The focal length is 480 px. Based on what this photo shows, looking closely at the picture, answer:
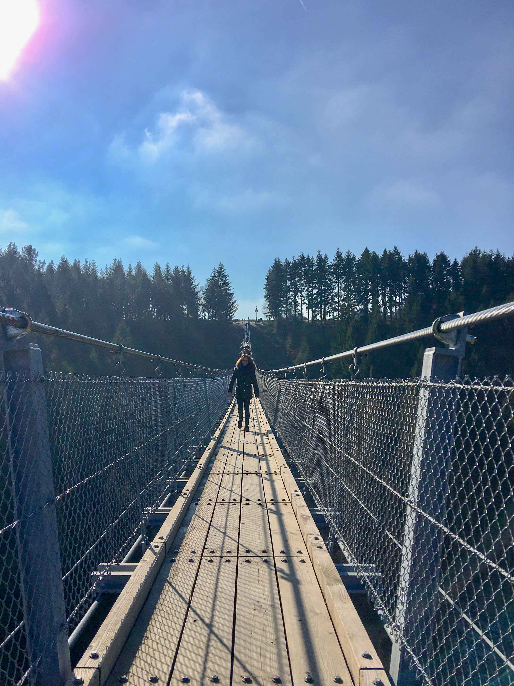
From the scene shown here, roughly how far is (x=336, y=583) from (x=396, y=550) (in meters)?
0.41

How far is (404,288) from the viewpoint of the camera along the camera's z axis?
53000mm

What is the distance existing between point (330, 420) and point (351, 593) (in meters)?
1.25

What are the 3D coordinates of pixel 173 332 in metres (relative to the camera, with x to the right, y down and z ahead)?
(-10.27, -1.24, 59.16)

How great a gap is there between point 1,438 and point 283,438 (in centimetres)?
496

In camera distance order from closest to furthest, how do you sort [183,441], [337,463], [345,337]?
[337,463] < [183,441] < [345,337]

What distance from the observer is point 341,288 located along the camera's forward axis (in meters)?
62.5

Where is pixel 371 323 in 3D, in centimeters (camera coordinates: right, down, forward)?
(1091, -184, 4603)

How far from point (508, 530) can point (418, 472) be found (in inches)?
105

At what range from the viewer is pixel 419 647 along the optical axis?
5.49 ft

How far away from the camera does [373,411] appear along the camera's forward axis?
2.50 meters

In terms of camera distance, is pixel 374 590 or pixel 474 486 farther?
pixel 374 590

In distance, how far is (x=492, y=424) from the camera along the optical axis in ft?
4.81

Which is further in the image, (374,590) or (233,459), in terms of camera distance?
(233,459)

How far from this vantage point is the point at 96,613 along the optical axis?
7.86ft

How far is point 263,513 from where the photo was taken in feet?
11.9

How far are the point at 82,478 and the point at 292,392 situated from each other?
3882mm

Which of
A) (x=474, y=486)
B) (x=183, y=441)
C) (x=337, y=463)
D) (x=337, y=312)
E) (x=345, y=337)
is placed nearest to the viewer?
(x=474, y=486)

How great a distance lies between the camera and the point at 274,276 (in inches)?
2579

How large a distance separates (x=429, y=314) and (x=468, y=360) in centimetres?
2782

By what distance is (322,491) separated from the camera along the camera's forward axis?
12.1 ft

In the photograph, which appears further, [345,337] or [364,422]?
[345,337]

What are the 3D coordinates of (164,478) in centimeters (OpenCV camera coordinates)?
(-80, 118, 420)
